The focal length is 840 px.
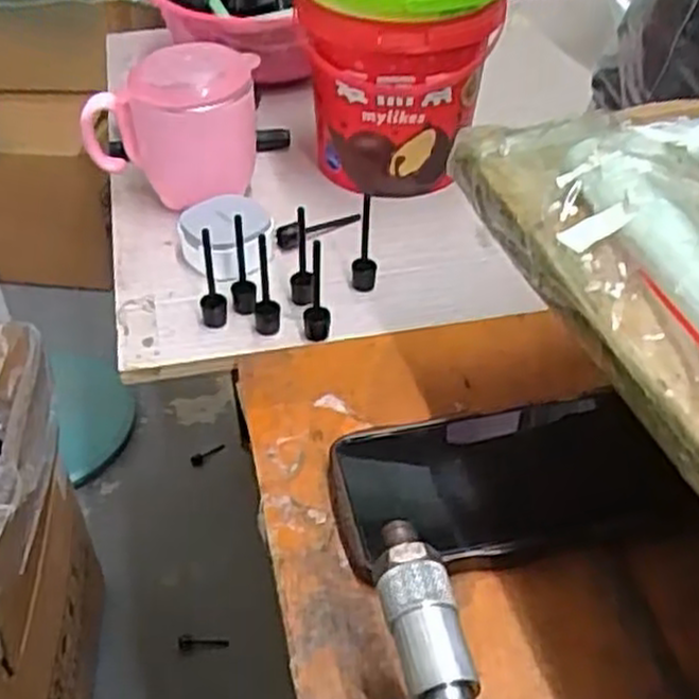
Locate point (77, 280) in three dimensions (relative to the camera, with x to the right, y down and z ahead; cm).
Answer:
(-53.2, -13.5, 163.2)

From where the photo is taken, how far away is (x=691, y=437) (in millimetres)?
243

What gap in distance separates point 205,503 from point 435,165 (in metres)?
0.828

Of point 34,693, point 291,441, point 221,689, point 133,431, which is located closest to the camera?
point 291,441

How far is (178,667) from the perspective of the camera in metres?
1.083

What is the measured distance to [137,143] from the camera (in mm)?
556

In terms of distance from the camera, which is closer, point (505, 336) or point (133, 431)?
point (505, 336)

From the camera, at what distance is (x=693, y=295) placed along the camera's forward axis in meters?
0.267

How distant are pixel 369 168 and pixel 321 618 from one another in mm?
326

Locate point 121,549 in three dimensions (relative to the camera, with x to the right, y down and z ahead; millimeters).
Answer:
(-332, 292, 1227)

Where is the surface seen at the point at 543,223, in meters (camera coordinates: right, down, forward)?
(0.072, -0.047, 0.317)

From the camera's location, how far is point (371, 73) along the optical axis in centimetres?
51.8

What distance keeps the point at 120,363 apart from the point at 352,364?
0.425 ft

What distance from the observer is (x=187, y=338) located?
48.1cm

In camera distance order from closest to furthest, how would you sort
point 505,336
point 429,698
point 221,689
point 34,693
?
point 429,698 < point 505,336 < point 34,693 < point 221,689

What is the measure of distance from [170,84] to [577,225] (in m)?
0.304

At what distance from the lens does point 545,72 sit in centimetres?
82.3

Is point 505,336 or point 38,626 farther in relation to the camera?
point 38,626

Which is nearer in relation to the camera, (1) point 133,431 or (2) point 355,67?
(2) point 355,67

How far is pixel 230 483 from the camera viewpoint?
1.284 metres

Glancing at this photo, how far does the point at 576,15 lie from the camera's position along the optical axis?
2.644 ft

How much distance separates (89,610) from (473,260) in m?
0.726

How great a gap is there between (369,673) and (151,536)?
0.971 metres
